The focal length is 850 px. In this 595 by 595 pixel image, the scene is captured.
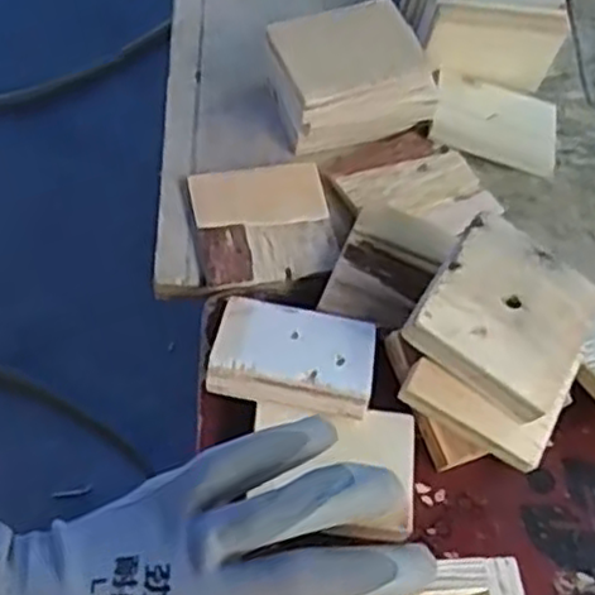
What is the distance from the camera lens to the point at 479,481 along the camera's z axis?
19.18 inches

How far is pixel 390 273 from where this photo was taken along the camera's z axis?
536mm

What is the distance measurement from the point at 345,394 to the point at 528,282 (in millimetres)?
122

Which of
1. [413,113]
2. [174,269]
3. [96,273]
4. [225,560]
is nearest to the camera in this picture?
[225,560]

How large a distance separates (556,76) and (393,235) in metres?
0.226

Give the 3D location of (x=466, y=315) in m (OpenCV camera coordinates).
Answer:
(0.091, 0.011, 0.468)

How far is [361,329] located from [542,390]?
0.108 meters

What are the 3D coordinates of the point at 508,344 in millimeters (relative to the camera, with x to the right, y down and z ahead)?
(114, 27, 469)

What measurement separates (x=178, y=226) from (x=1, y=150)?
889 millimetres

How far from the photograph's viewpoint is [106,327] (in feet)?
4.194

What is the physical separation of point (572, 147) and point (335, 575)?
0.433 meters

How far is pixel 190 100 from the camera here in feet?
2.038

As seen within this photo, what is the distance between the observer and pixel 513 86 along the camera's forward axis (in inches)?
25.67

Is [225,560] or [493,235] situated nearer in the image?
[225,560]

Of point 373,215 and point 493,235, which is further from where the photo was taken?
point 373,215

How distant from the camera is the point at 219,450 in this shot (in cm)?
34.6

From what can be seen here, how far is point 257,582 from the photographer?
311 millimetres

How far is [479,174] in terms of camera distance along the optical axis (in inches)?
24.02

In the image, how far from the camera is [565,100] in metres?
0.668

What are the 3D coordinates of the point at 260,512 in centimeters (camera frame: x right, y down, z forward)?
(-1.4, 8.3, 31.9)

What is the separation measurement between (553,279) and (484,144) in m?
0.156

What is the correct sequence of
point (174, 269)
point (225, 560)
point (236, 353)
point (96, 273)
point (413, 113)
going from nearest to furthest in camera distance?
point (225, 560)
point (236, 353)
point (174, 269)
point (413, 113)
point (96, 273)

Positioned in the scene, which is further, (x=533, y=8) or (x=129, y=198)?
(x=129, y=198)
